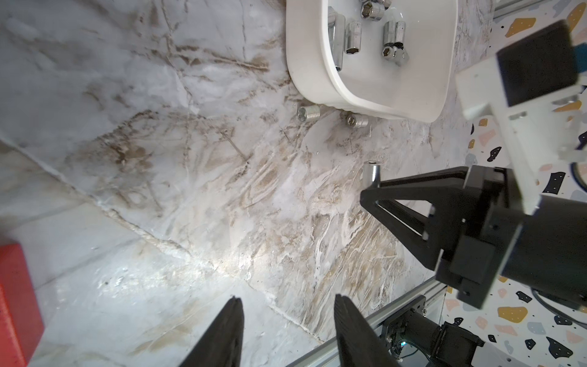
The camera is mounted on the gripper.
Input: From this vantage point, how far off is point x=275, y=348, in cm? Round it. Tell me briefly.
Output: Roughly 25 centimetres from the viewpoint.
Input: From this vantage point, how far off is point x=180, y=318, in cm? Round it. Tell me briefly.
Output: Roughly 18 centimetres from the viewpoint.
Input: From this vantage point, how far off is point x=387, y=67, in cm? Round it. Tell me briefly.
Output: Roughly 30 centimetres from the viewpoint.
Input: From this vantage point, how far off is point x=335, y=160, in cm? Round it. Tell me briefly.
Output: Roughly 27 centimetres from the viewpoint.
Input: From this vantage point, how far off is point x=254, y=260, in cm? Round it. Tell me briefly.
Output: Roughly 22 centimetres from the viewpoint.
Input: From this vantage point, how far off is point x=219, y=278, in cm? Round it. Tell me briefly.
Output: Roughly 20 centimetres from the viewpoint.
